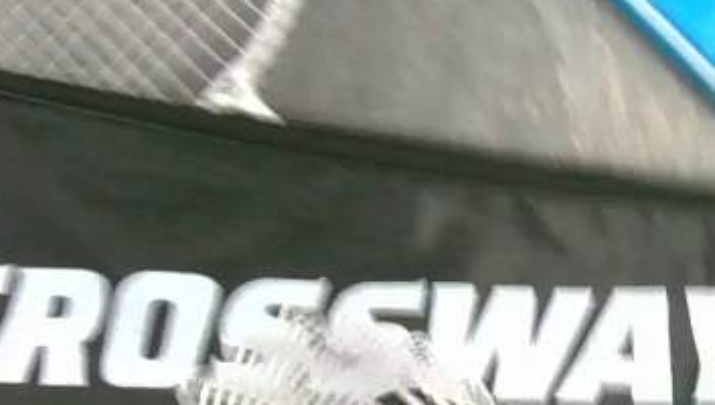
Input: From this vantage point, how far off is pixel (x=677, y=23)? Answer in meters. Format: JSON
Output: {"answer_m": 0.39}
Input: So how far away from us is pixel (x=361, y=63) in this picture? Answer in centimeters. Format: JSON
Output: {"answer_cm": 42}
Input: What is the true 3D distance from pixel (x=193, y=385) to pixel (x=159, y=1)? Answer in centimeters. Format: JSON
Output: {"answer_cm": 18}
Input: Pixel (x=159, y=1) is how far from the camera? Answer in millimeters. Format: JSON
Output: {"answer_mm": 431}
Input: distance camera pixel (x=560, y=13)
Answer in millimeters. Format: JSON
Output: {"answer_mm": 417}
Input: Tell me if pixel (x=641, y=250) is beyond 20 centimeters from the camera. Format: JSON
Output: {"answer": true}
